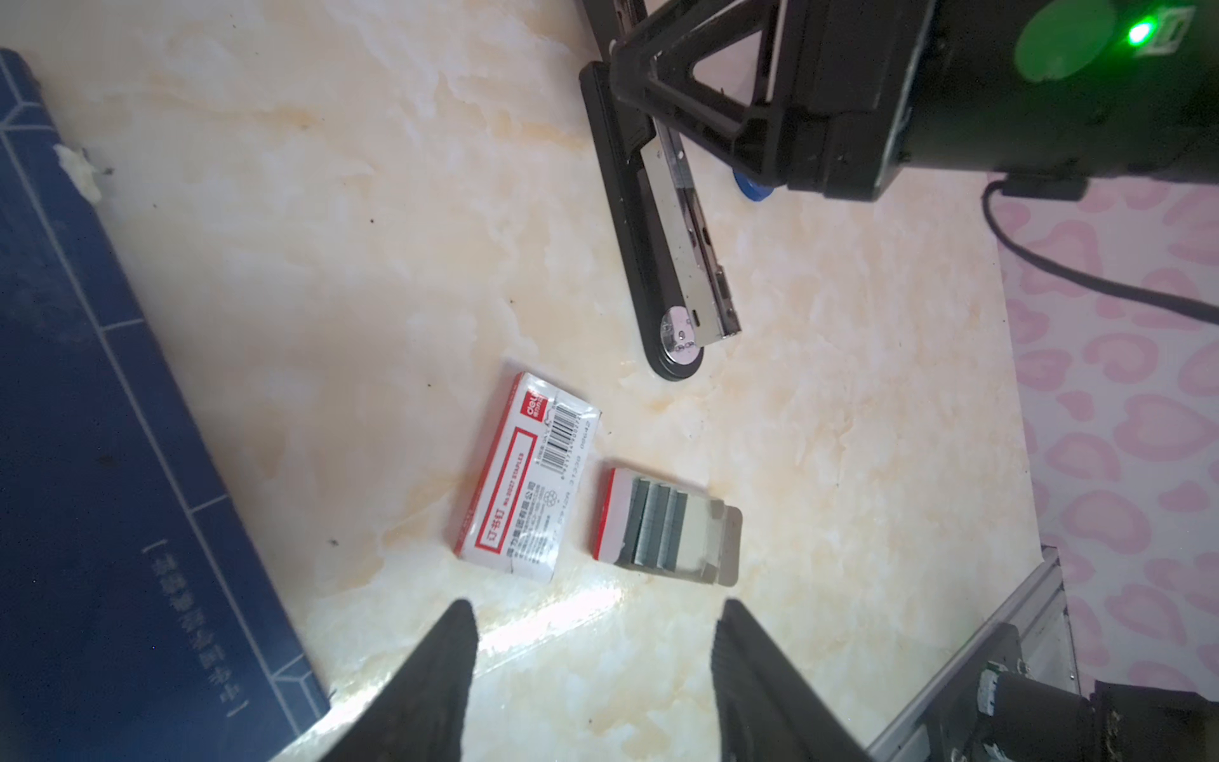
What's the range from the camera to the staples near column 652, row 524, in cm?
Approx. 19.7 centimeters
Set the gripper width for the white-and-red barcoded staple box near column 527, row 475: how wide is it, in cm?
Approx. 3.9 centimeters
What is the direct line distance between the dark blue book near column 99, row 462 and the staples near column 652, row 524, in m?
Approx. 0.181 meters
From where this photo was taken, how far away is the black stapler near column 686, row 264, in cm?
Approx. 19.8 centimeters
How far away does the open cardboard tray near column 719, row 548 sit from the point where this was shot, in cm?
Approx. 22.1 centimeters
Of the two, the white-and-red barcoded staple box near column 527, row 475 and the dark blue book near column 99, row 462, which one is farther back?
The white-and-red barcoded staple box
